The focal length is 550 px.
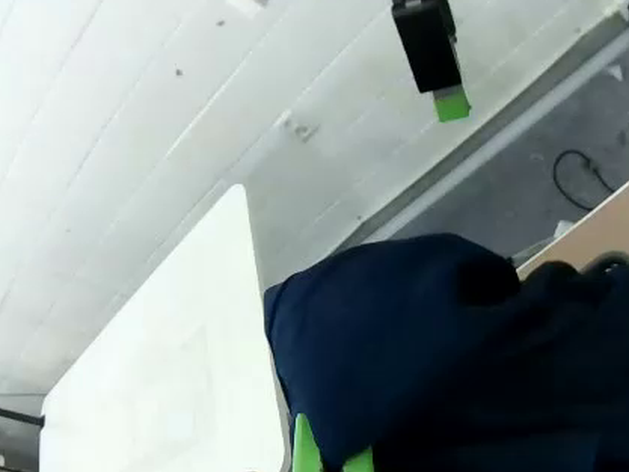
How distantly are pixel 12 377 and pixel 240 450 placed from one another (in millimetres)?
2079

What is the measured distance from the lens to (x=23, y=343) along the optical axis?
6.948 ft

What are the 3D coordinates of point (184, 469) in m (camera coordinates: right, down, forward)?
(-0.229, 0.409, 0.883)

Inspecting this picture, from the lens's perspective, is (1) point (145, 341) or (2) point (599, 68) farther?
(2) point (599, 68)

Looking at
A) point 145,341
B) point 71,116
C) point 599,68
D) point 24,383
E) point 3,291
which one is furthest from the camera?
point 24,383

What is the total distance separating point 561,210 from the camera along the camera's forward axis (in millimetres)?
1484

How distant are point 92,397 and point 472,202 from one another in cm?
129.0

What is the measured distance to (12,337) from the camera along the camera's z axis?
207.6 centimetres

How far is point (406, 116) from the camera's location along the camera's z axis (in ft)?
5.35

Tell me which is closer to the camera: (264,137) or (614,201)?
(614,201)

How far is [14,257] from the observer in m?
1.72

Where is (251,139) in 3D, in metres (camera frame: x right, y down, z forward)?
(-0.185, -0.284, 1.580)

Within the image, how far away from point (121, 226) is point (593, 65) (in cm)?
161.9

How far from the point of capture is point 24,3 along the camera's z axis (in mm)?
1090

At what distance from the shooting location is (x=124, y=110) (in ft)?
4.60

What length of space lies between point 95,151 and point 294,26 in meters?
0.67

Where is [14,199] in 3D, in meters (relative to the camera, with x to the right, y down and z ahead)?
(-0.939, -0.125, 1.539)

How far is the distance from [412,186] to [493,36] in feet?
2.00

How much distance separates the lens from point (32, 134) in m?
1.38

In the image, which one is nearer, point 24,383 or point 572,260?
point 572,260

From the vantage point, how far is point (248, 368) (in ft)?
2.75

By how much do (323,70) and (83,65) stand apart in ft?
2.08

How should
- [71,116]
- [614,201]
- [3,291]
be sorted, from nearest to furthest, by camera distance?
[614,201]
[71,116]
[3,291]
